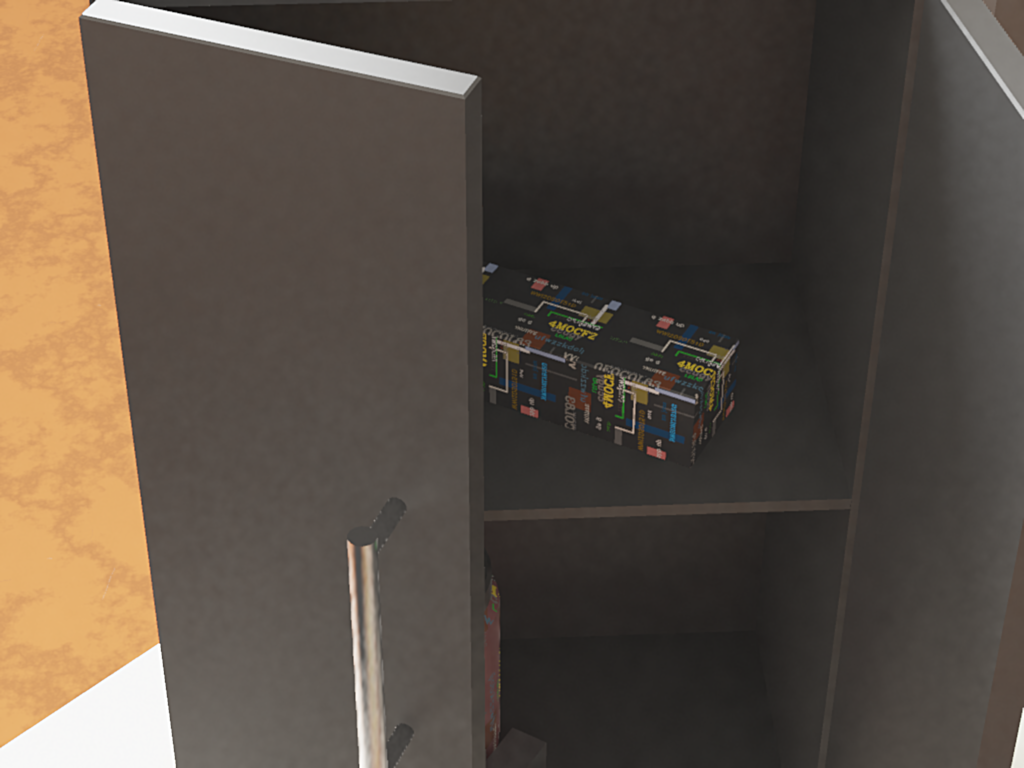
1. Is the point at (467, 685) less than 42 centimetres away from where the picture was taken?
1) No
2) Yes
1)
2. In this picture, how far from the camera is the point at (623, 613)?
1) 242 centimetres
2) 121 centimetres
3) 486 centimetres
2)
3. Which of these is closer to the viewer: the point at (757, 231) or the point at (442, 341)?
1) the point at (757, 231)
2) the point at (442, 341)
2)
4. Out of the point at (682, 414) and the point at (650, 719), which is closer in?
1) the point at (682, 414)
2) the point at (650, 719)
1)
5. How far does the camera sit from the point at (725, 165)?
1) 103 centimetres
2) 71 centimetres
1)
